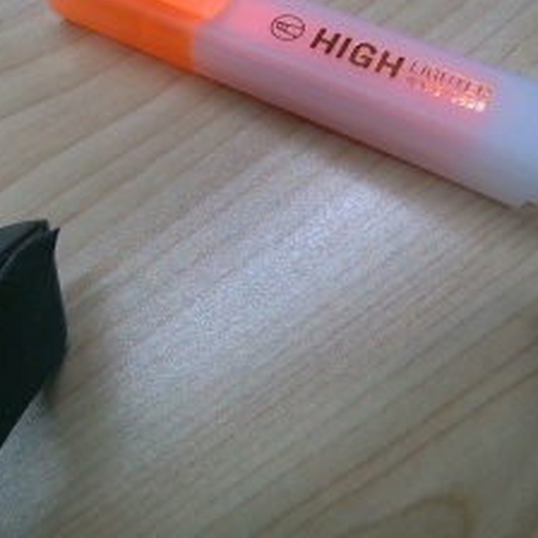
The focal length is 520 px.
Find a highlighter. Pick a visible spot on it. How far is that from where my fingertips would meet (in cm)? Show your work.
Where the fingertips would meet: at (328, 279), depth ~ 11.2 cm
Highlighter: at (469, 121), depth ~ 9.7 cm
Ahead = object depth - fingertip depth = 9.7 - 11.2 = -1.5 cm
Right of the fingertips ~ 2.5 cm
Down from the fingertips ~ -3.1 cm
Distance = sqrt(ahead**2 + right**2 + down**2) = sqrt((-1.5)**2 + 2.5**2 + (-3.1)**2) = 4.3 cm
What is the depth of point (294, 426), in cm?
9.0
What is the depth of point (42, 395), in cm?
9.1
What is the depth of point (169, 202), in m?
0.106
